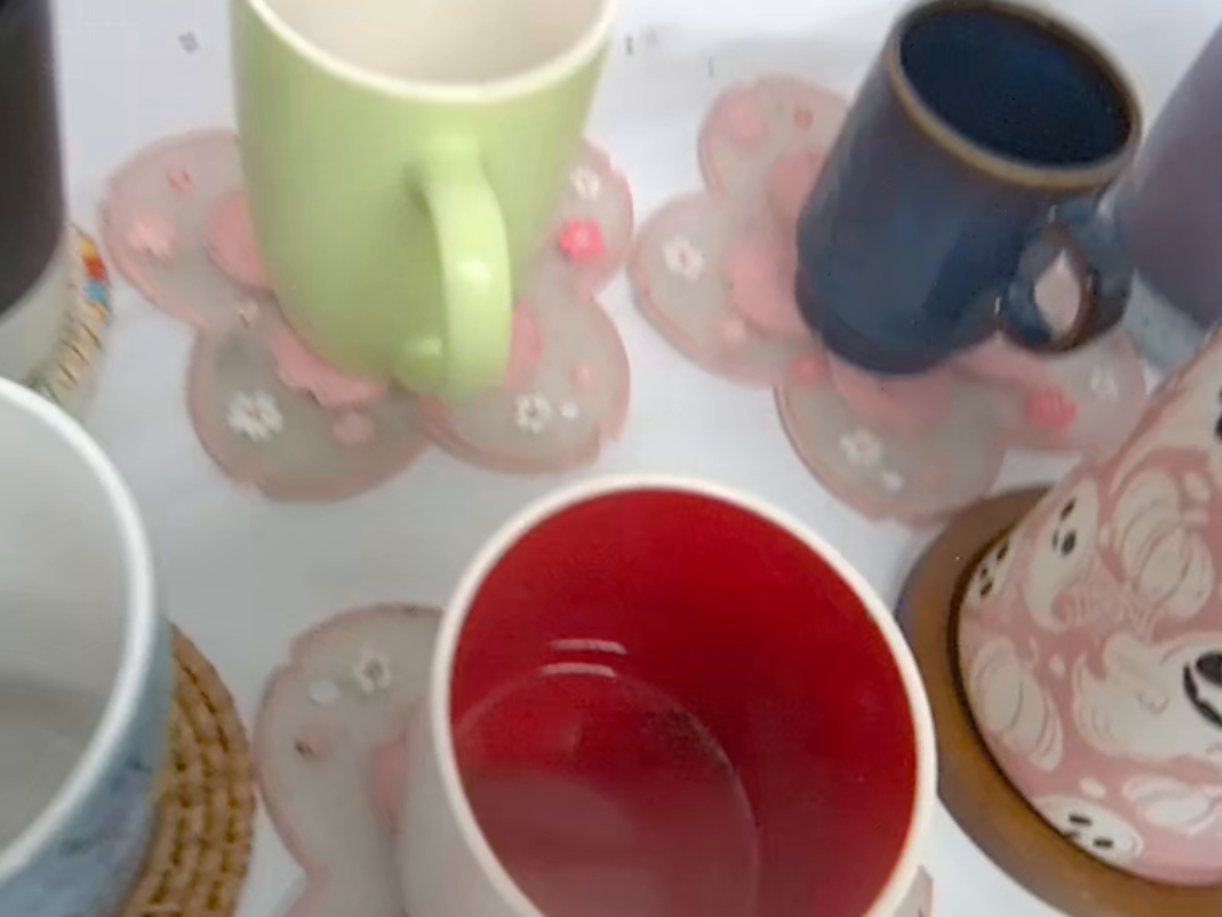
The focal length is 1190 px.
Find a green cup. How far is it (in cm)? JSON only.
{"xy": [393, 102], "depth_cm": 22.6}
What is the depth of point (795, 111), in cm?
39.2
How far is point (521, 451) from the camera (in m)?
0.314
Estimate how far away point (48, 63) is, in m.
0.236
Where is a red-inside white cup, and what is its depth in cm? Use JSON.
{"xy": [668, 777], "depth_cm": 26.9}
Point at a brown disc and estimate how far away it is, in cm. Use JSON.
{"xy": [1087, 884], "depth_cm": 26.7}
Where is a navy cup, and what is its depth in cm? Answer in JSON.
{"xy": [959, 174], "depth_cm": 27.6}
